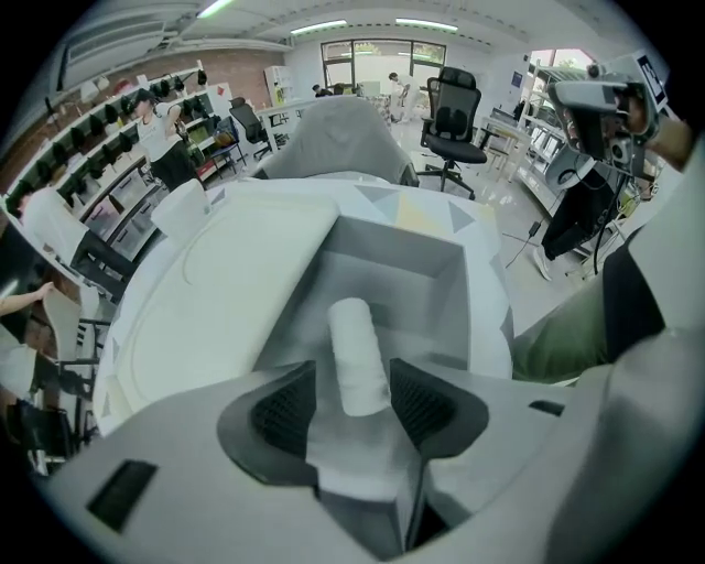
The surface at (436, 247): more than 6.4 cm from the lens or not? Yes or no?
yes
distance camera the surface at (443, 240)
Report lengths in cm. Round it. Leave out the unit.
13
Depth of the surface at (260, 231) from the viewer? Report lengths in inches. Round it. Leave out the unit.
5
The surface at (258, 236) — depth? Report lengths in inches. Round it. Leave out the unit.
5
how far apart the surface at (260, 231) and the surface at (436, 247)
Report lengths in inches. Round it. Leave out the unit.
6
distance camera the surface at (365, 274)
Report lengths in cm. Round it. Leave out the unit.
18
